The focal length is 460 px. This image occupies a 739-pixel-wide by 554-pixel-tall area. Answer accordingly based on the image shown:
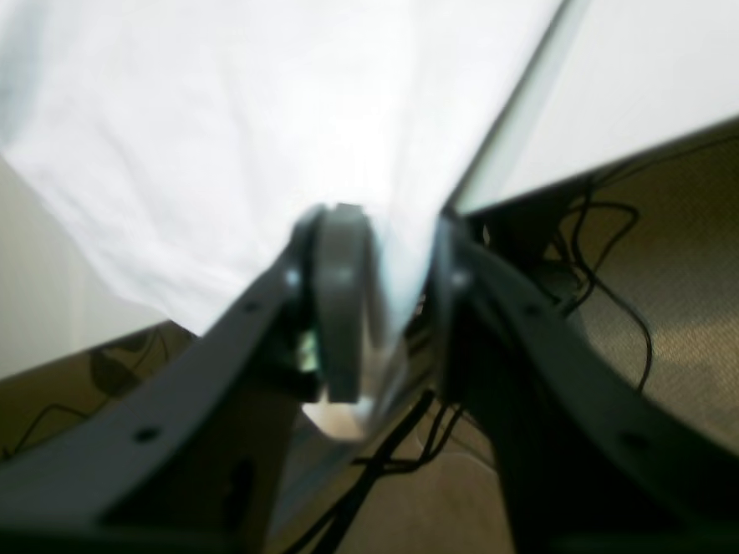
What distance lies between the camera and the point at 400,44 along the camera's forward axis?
0.384 feet

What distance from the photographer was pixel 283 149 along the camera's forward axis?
0.139m

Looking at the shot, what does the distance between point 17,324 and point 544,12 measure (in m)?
0.290

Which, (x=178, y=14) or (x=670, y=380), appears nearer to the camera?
(x=178, y=14)

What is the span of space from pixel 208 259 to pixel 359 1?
0.096 metres

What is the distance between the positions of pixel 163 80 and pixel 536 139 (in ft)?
0.425

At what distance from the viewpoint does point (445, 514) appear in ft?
3.334

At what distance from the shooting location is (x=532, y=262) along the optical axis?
0.769 meters

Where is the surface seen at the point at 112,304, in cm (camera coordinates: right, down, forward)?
(-11.3, 1.2, 20.7)

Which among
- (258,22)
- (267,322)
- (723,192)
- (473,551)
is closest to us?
(267,322)

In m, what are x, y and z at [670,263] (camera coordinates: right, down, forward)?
(0.478, -0.021, 0.705)

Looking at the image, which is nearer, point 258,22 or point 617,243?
point 258,22

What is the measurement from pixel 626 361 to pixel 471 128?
0.795 metres

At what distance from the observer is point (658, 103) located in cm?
9.1

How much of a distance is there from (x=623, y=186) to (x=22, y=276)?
770 mm

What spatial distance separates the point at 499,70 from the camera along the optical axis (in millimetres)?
103

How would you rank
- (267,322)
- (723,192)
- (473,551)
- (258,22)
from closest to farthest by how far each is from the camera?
(267,322) → (258,22) → (723,192) → (473,551)

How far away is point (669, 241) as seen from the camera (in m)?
0.699

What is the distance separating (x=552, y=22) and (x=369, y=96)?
48 mm

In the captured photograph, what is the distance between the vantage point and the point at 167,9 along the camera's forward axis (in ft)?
0.508

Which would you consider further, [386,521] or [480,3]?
[386,521]

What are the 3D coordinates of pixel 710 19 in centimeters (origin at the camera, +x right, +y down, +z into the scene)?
(6.6, -5.0, 8.4)

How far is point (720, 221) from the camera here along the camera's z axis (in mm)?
662
